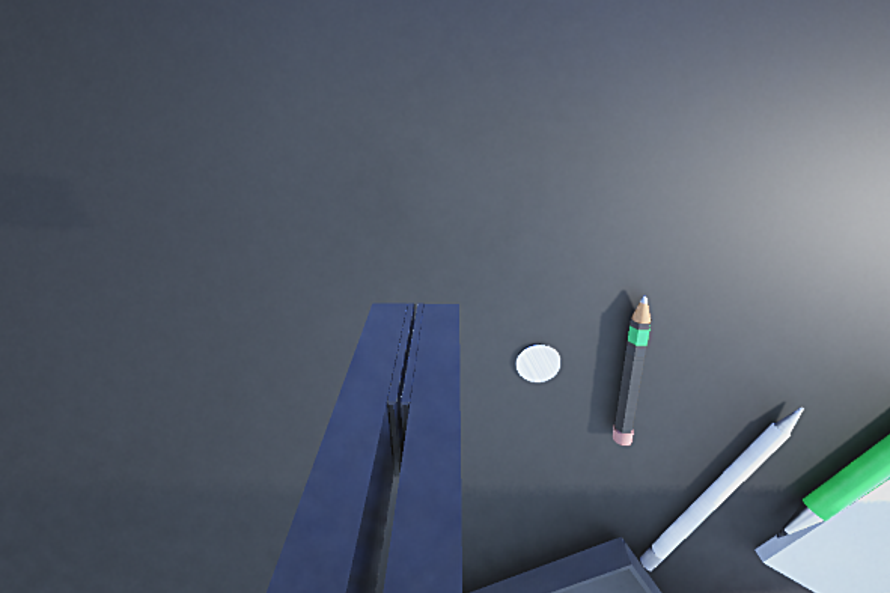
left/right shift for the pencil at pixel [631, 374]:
10.3 centimeters right
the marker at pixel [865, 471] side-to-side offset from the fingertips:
24.3 centimeters right
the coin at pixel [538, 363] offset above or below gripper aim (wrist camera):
7.7 centimeters down
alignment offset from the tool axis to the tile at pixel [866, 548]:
26.9 centimeters right, then 20.1 centimeters down
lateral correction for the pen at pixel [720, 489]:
right
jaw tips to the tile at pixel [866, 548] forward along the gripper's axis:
5.0 centimeters
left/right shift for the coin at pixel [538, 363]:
5.6 centimeters right
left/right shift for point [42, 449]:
25.8 centimeters left
